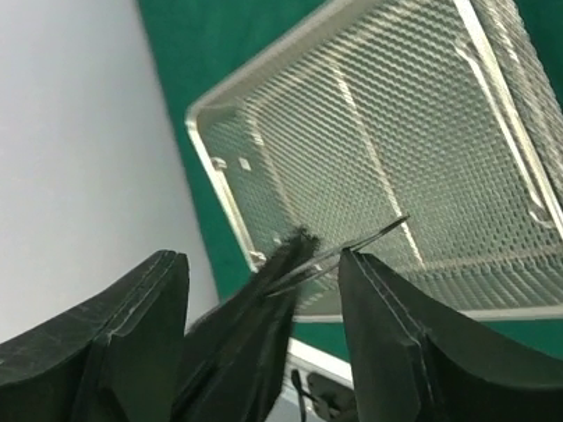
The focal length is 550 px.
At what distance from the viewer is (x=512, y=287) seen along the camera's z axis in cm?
40.9

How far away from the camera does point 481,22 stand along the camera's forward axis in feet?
1.046

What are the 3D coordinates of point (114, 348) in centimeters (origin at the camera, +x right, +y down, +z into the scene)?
(-2.5, 2.1, 8.3)

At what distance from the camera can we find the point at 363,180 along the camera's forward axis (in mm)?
526

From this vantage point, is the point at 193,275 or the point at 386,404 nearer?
the point at 386,404

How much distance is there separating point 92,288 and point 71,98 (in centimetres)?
25.2

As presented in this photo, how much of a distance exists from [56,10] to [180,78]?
17.0cm

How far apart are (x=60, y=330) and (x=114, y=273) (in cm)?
69.1

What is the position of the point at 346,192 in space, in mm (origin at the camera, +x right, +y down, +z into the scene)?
(64, -18, 549)

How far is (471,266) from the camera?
1.541 feet

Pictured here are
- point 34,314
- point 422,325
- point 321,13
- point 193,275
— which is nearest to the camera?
point 422,325

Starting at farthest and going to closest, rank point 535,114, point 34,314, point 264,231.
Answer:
point 34,314 → point 264,231 → point 535,114

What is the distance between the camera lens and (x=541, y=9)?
34.9cm

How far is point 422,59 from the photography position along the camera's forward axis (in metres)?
0.426

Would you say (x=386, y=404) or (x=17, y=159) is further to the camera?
(x=17, y=159)

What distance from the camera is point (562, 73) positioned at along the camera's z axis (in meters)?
0.355

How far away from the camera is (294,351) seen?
29.38 inches

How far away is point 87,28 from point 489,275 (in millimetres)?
551

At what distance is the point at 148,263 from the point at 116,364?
0.045m

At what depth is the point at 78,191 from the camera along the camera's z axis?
0.700 m

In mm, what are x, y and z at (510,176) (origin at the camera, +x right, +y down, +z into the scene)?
(170, -26, 411)

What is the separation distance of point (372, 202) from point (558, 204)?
0.709ft

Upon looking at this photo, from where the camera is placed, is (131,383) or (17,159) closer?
(131,383)
